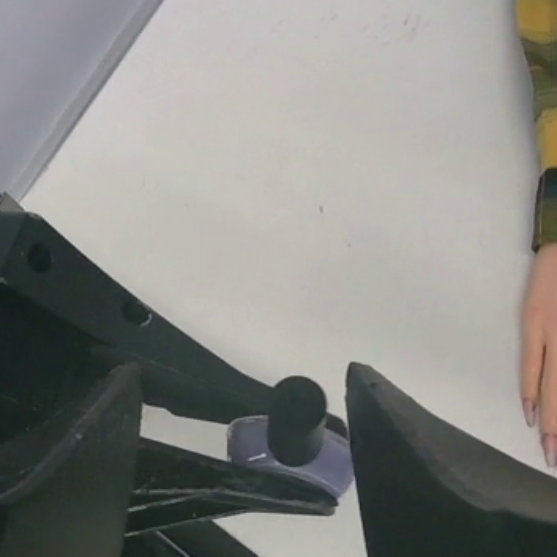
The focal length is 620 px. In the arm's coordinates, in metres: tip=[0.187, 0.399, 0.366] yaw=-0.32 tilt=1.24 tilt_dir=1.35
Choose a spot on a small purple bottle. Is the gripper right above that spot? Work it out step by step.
Small purple bottle: pixel (289, 441)
Spot straight below the gripper: (280, 406)
Error right in the picture ≈ 0.003 m
Error up in the picture ≈ -0.009 m
Picture right, in the arm's axes = (cos(yaw), sin(yaw)) = (cos(-0.32), sin(-0.32)) = (0.949, -0.315)
Picture up, in the arm's axes = (-sin(yaw), cos(yaw)) = (0.315, 0.949)
Move = error right × picture right + error up × picture up = 0.003 × (0.949, -0.315) + (-0.009) × (0.315, 0.949) = (0.000, -0.009) m
Target = tip + move = (0.187, 0.399) + (0.000, -0.009) = (0.187, 0.390) m
Length of the move = √(0.000² + (-0.009)²) = 0.009 m
Lined up (within 0.02 m)? 0.009 < 0.02, so yes
